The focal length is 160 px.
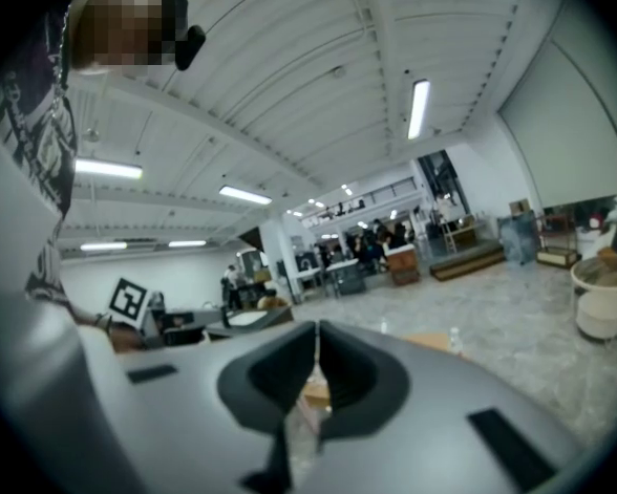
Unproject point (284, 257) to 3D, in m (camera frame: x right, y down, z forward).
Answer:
(-0.681, 0.302, 4.516)

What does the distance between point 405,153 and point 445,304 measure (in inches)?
125.75

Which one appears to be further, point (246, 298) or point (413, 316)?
point (246, 298)

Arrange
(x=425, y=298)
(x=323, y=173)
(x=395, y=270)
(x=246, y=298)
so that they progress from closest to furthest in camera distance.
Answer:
(x=425, y=298) → (x=395, y=270) → (x=323, y=173) → (x=246, y=298)

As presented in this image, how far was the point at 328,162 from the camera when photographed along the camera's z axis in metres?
3.005

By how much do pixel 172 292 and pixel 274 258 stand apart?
3.684 meters

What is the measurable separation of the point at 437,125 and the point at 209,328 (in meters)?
4.837

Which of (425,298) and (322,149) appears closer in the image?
(425,298)

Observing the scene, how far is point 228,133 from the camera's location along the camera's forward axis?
4.850 feet

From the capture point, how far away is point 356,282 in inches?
147.79

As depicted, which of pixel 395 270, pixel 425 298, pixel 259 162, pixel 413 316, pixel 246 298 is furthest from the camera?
pixel 246 298

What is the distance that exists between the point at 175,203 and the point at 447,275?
208.72 inches

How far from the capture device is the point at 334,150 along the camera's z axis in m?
2.640

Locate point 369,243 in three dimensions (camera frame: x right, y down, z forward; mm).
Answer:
(1629, -82, 4006)

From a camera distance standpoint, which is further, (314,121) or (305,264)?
(305,264)

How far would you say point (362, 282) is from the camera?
3673mm

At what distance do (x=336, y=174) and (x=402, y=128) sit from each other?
1.814 meters

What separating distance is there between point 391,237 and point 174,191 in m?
4.873

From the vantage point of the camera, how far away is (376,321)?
2030 mm

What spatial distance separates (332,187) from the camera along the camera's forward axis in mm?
3826

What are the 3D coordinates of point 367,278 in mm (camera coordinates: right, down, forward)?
(1450, 778, 3675)

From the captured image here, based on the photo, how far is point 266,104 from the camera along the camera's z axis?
4.561 ft

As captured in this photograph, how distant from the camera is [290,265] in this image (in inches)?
175.55
